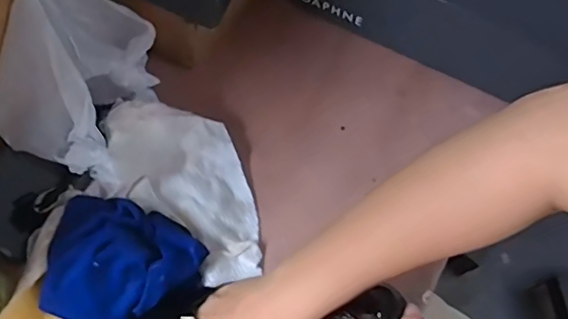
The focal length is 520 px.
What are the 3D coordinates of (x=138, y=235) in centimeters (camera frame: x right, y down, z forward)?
(-12.6, 6.5, 44.0)

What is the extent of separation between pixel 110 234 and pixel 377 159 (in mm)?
265

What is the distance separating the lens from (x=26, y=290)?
0.421m

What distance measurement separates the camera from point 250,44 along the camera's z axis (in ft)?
1.957

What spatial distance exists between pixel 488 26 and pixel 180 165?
306 mm

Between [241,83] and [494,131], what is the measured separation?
1.018 feet

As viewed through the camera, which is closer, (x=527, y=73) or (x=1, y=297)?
(x=1, y=297)

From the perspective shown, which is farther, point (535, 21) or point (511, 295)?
point (511, 295)

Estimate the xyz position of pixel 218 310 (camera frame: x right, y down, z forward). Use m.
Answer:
(-0.052, 0.120, 0.406)

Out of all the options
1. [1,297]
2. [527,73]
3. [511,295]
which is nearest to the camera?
[1,297]

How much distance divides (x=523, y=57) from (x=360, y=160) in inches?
6.62

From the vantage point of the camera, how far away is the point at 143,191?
1.610 ft

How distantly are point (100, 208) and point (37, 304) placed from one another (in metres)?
0.097

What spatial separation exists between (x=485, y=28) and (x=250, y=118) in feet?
0.757

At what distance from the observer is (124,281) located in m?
0.426

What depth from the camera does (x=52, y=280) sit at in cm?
42.0

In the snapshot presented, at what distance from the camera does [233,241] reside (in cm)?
47.6

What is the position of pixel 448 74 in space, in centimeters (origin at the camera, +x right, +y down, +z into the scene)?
(16.8, -8.7, 56.7)

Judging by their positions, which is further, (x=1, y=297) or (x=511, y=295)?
(x=511, y=295)

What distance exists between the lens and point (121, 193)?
1.585 ft

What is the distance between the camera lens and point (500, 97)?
1.809 feet

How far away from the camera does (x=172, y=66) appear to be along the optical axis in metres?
0.558

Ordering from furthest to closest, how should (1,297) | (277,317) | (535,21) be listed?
(535,21)
(1,297)
(277,317)
